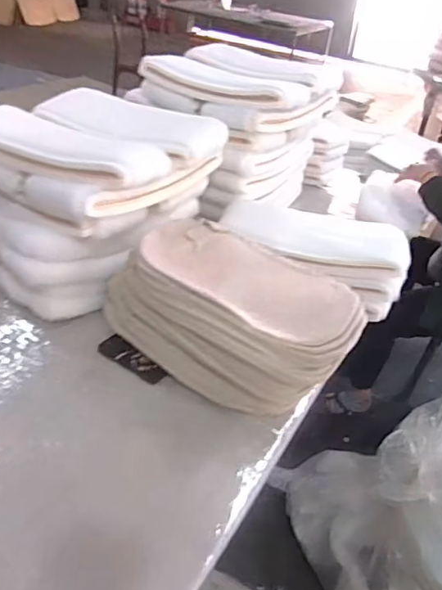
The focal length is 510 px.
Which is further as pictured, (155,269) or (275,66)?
(275,66)

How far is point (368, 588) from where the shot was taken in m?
1.212

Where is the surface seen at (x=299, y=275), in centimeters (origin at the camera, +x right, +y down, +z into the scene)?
(17.0, -4.2, 110.4)

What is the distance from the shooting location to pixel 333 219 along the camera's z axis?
140.5 centimetres

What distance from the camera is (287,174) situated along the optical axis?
5.422ft

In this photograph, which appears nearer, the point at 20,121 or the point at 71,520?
the point at 71,520

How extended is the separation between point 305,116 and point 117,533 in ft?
4.064

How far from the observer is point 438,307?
1.846m

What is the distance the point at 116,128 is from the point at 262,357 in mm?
735

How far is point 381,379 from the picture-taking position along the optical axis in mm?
2018

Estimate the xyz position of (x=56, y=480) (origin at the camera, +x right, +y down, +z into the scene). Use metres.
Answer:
(-0.282, 0.319, 0.870)

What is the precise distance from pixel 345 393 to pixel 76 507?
1438 millimetres

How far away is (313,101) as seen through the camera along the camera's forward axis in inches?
57.70

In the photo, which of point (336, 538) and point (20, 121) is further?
point (336, 538)

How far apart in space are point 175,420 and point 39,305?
406mm

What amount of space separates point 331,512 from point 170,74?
51.83 inches

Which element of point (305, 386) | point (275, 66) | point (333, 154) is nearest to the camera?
point (305, 386)

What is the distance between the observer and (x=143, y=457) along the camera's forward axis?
906mm

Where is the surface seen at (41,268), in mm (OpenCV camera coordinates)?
(-376, -54, 1084)

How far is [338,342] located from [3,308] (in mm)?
789

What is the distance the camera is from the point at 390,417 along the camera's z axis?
2104 mm

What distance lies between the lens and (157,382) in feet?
3.506

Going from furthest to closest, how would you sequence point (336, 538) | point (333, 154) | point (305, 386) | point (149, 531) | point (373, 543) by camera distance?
point (333, 154), point (336, 538), point (373, 543), point (305, 386), point (149, 531)
